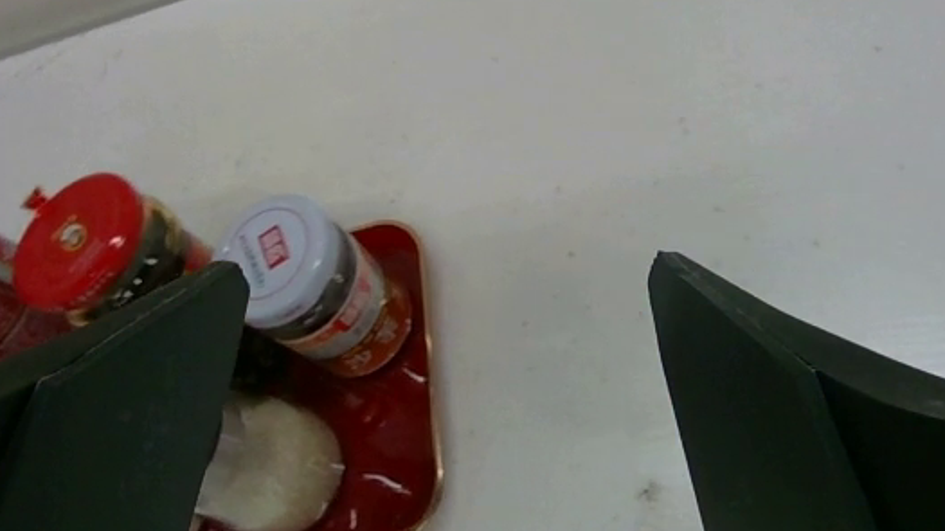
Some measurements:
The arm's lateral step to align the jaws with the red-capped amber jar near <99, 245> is 6 inches to the left.
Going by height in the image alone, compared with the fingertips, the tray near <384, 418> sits lower.
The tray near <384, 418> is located 9 inches from the end effector's fingertips.
